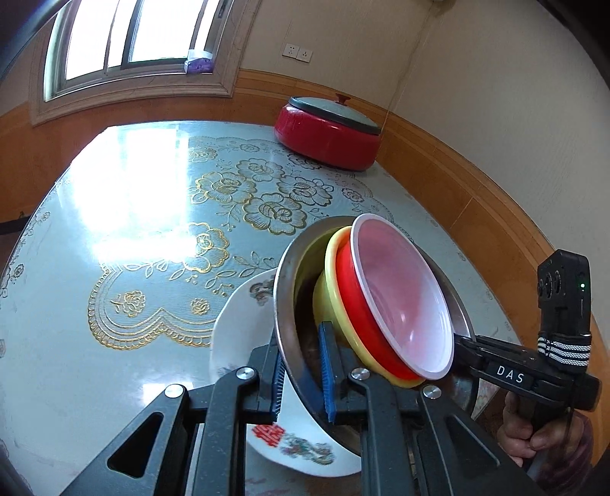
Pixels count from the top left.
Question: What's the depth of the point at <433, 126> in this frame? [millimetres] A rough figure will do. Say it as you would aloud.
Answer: One thousand one hundred thirty-seven millimetres.

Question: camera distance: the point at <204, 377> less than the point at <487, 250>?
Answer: Yes.

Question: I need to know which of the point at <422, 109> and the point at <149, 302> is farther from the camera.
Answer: The point at <422, 109>.

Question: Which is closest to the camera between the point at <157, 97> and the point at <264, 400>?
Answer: The point at <264, 400>.

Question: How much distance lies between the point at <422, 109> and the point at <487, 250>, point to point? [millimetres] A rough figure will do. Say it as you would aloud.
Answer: One thousand fourteen millimetres.

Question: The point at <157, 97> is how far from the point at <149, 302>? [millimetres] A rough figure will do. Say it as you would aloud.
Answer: One thousand three hundred twenty-two millimetres.

